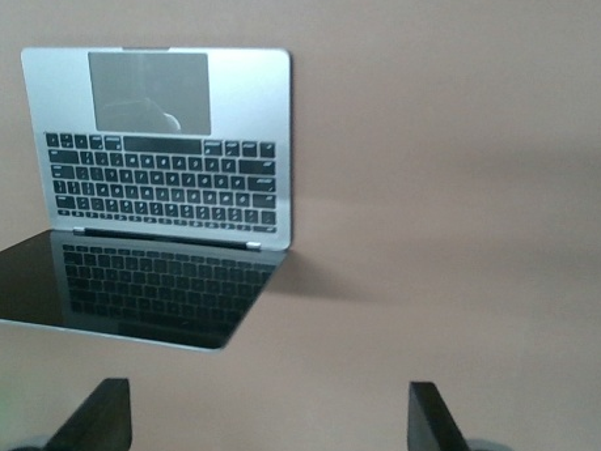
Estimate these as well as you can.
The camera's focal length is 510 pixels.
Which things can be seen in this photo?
An open silver laptop with black keys on a plain tan surface, and two dark gripper fingers at the bottom edge.
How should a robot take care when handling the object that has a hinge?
Grip it gently by its solid edges, avoiding pressure on the screen and strain on the hinge.
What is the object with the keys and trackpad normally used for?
It is a laptop, normally used for computing tasks such as typing, browsing and running programs.
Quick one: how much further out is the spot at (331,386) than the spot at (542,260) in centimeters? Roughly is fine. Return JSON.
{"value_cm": 10}
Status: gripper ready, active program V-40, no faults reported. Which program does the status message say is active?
V-40
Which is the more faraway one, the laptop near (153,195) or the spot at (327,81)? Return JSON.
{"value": "laptop near (153,195)"}
